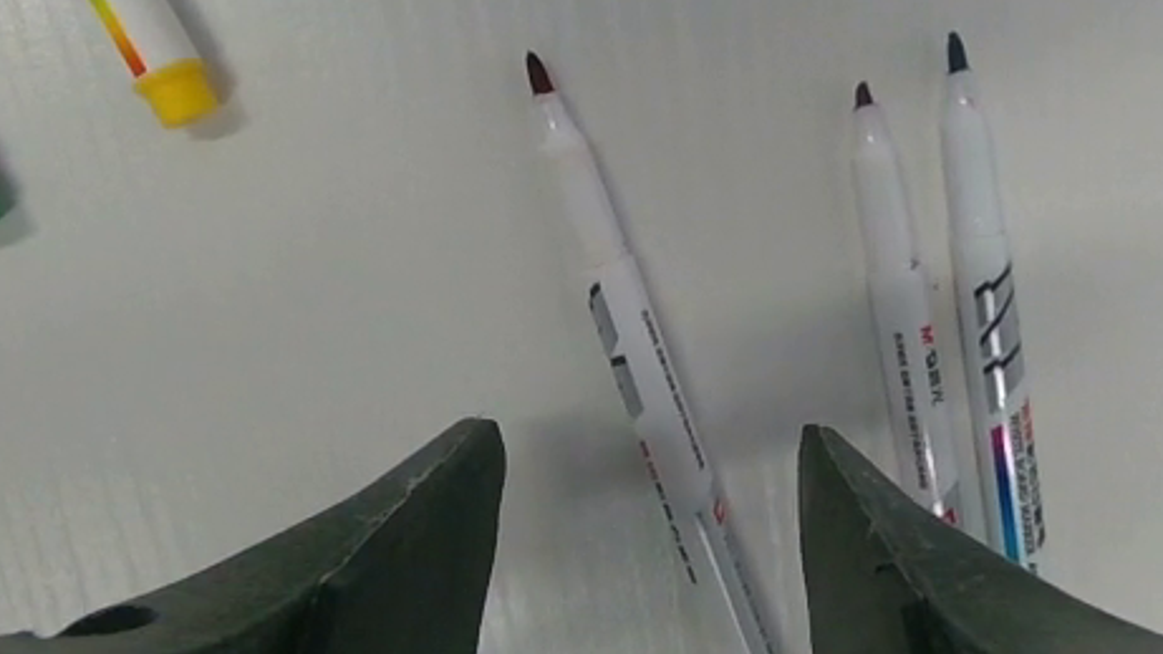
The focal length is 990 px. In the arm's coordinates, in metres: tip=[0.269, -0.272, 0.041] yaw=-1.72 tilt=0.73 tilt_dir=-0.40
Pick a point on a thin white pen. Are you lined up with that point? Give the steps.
Thin white pen: at (695, 503)
Where the gripper would land if it went straight down: (666, 410)
Offset right in the image ≈ 0.005 m
Offset up in the image ≈ -0.018 m
Image right, in the arm's axes = (cos(yaw), sin(yaw)) = (cos(-1.72), sin(-1.72)) = (-0.149, -0.989)
Image up, in the arm's axes = (-sin(yaw), cos(yaw)) = (0.989, -0.149)
Move = offset right × image right + offset up × image up = 0.005 × (-0.149, -0.989) + (-0.018) × (0.989, -0.149) = (-0.019, -0.002) m
New position = tip + move = (0.269, -0.272) + (-0.019, -0.002) = (0.250, -0.274) m
Length of the move = √((-0.019)² + (-0.002)²) = 0.019 m
Lined up (within 0.02 m)? 0.019 < 0.02, so yes
